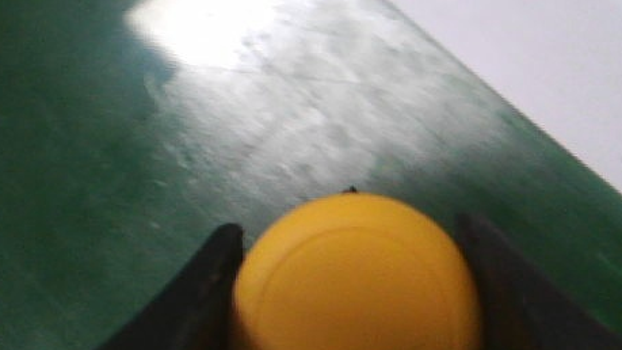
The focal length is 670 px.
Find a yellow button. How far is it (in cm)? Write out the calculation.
Location: (357, 311)
Endpoints: (233, 312), (480, 312)
Span in the image = 480 - 233 = 247 px
True span ≈ 3.5 cm
Distance from the camera = focal length * true span / span in the image = 670 * 3.5 / 247 = 9.5 cm
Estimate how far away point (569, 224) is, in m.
0.18
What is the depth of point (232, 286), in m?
0.10
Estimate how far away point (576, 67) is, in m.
0.26
